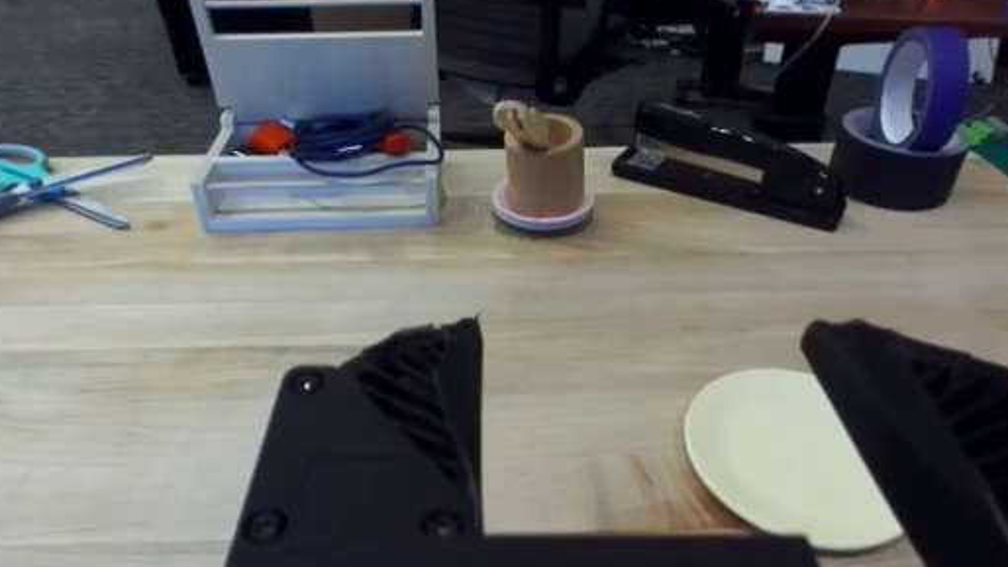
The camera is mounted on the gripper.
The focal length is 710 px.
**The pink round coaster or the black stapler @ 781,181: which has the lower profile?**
pink round coaster

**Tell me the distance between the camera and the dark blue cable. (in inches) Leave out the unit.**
22.3

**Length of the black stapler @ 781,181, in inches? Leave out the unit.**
6.5

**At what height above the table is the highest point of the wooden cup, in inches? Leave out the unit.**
2.8

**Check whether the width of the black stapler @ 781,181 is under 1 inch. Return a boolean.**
false

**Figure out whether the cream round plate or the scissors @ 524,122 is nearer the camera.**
cream round plate

